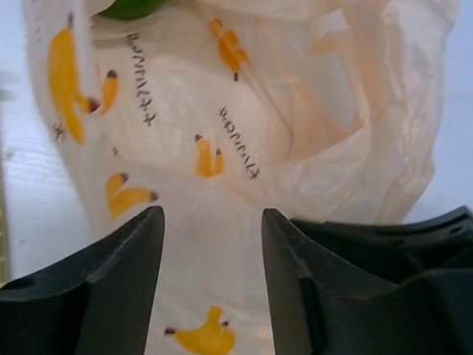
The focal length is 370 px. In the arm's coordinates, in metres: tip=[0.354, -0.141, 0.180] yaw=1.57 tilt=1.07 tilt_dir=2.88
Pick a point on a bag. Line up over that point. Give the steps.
Bag: pixel (282, 86)
Spot straight below the gripper: (135, 218)
Gap right in the image ≈ 0.108 m
Gap up in the image ≈ 0.108 m
Image right, in the arm's axes = (cos(yaw), sin(yaw)) = (cos(1.57), sin(1.57)) = (0.001, 1.000)
Image up, in the arm's axes = (-sin(yaw), cos(yaw)) = (-1.000, 0.001)
Move = gap right × image right + gap up × image up = 0.108 × (0.001, 1.000) + 0.108 × (-1.000, 0.001) = (-0.108, 0.108) m
New position = tip + move = (0.354, -0.141) + (-0.108, 0.108) = (0.246, -0.033) m
Length of the move = √((-0.108)² + 0.108²) = 0.153 m
Already lined up (within 0.02 m)? 0.153 ≥ 0.02, so no
